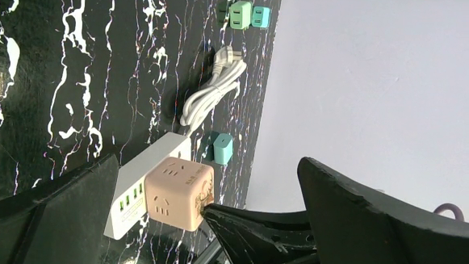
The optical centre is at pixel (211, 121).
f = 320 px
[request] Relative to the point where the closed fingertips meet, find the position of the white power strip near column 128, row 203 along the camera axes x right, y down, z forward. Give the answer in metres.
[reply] (-0.081, 0.062, 0.165)
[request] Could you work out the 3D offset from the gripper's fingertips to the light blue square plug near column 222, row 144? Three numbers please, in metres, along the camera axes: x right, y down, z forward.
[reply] (0.021, 0.024, 0.438)
